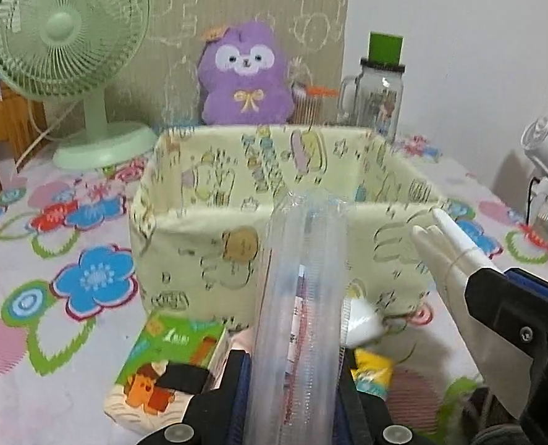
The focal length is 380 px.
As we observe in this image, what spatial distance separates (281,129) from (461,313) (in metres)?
0.25

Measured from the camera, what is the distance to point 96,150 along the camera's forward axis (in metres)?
0.51

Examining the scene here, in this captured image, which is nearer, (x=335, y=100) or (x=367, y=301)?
(x=367, y=301)

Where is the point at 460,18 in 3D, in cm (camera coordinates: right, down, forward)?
(36.8, -42.4, 62.3)

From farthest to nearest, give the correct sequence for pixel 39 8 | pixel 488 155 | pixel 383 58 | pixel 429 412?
pixel 488 155, pixel 383 58, pixel 39 8, pixel 429 412

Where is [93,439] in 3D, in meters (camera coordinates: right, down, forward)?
(-0.106, 0.123, 0.176)

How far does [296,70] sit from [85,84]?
376 millimetres

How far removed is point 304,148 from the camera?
344 millimetres

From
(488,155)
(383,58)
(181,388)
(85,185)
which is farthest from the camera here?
(488,155)

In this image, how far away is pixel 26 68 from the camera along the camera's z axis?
37.1cm

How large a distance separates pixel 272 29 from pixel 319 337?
0.63m

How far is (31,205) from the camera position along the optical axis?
1.339 ft

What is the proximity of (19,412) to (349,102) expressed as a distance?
24.05 inches

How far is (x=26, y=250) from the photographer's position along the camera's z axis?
32.9 cm

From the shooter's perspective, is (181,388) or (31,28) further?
(31,28)

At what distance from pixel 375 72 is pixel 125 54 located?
0.36 meters

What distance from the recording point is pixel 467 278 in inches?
4.90

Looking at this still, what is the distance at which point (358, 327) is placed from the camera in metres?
0.23

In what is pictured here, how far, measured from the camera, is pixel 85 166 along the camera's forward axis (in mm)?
498

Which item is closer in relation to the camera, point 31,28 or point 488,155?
point 31,28

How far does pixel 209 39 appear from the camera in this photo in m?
0.57

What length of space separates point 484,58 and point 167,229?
30.75 inches

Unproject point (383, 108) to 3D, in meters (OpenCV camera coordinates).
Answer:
(0.170, -0.182, 0.563)
